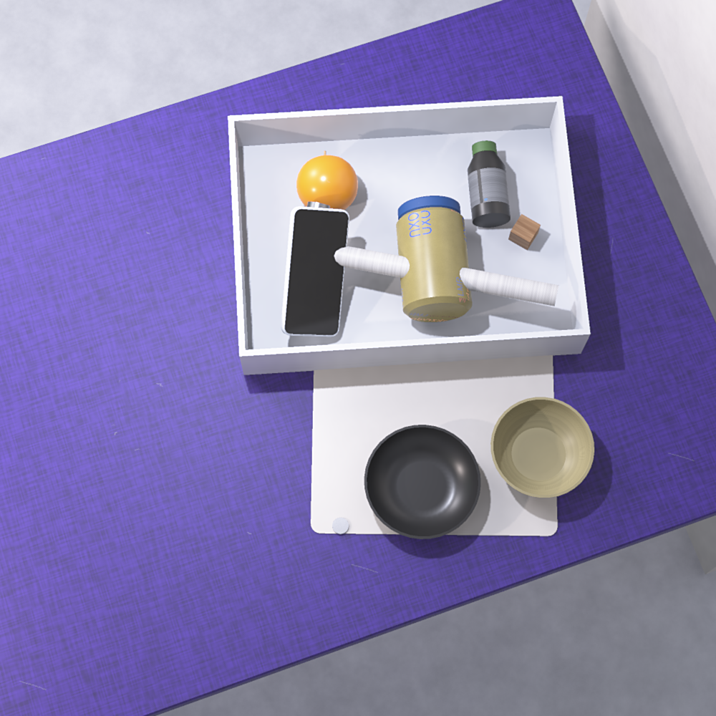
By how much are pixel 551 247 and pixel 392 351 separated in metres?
0.251

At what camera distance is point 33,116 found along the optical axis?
105.44 inches

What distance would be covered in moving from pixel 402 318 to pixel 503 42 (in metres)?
0.393

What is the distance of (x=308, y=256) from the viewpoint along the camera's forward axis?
1778 mm

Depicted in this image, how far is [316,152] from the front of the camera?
74.65 inches

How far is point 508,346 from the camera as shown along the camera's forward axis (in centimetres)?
177.6

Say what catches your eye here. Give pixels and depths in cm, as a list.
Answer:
- coin [340,525]: 175.8 cm
- bottle [487,186]: 183.4 cm

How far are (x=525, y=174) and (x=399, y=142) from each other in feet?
0.526

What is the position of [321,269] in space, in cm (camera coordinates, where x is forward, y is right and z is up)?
(178.8, -4.2, 10.3)

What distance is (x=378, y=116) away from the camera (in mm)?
1844

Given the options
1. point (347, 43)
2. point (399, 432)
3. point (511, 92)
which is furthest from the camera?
point (347, 43)

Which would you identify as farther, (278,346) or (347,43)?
(347,43)

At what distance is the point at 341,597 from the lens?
1.738m

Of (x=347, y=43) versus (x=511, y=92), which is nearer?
(x=511, y=92)

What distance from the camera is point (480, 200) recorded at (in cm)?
183.3

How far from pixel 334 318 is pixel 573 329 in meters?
0.285

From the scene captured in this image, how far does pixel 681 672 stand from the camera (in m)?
2.404

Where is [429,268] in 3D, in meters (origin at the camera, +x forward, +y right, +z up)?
(1.766, 0.083, 0.103)
